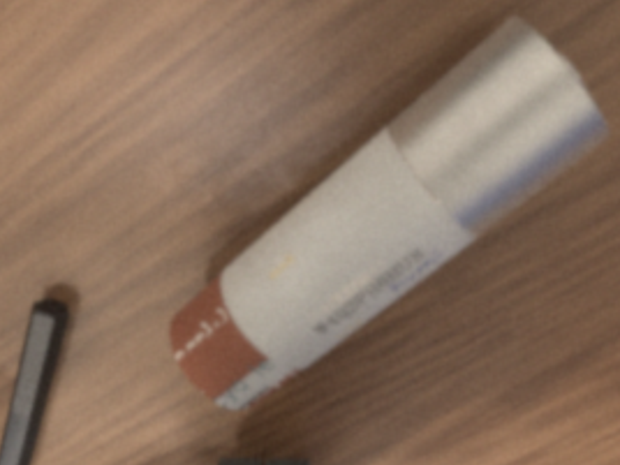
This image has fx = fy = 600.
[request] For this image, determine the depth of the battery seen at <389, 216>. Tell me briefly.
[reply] Looks like 8.0 cm.
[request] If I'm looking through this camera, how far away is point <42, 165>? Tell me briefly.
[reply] 10.3 cm, roughly.
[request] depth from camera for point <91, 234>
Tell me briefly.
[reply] About 10.7 cm.
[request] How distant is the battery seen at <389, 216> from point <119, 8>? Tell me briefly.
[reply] 5.0 cm
